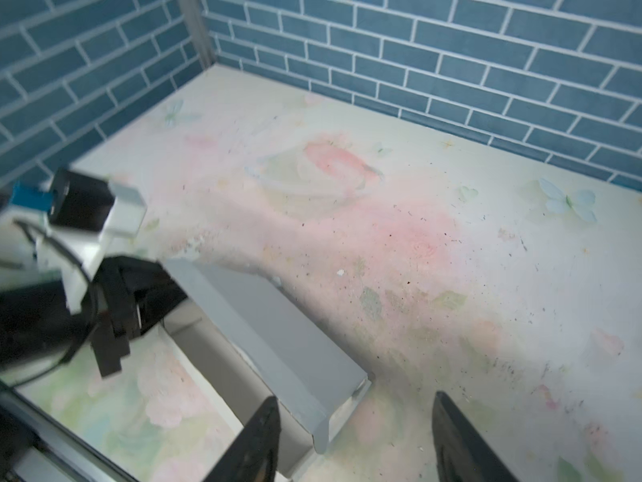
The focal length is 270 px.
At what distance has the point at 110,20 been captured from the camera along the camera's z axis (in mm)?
631

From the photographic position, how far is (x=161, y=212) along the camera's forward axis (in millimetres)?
513

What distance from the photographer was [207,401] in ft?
1.115

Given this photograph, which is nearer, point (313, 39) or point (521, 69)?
point (521, 69)

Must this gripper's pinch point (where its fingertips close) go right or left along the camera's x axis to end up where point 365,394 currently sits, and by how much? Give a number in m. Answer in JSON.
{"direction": "right", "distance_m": 0.046}

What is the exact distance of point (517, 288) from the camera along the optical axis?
1.258 feet

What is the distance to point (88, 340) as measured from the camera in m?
0.240

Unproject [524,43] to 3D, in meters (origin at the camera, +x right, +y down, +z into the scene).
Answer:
(0.356, -0.322, 0.447)

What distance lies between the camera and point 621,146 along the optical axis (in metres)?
0.462

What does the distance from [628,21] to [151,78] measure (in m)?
0.940

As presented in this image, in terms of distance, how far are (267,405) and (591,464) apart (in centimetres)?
41.5

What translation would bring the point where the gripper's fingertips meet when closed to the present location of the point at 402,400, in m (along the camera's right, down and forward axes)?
(0.091, 0.130, 0.227)

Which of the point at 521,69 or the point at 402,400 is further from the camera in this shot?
the point at 521,69

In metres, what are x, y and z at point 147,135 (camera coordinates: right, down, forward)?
(-0.361, -0.208, 0.637)

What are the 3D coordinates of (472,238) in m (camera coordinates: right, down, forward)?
(0.262, -0.003, 0.438)

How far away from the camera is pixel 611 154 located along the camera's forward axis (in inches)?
18.86

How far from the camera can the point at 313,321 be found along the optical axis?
1.254 feet

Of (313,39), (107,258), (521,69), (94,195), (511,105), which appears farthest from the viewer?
(313,39)

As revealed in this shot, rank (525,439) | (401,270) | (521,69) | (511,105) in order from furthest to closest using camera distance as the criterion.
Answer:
(511,105) → (521,69) → (401,270) → (525,439)

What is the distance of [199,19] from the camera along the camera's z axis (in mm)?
763

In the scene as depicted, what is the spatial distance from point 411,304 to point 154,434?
35.0 centimetres

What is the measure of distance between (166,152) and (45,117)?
21.1cm

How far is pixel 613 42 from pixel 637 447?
1.782ft

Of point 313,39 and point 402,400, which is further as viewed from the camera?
point 313,39

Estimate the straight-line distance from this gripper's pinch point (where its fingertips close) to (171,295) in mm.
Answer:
264

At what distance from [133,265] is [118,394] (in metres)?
0.193

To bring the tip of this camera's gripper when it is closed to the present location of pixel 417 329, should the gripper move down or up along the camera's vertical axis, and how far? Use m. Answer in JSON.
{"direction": "down", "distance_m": 0.063}
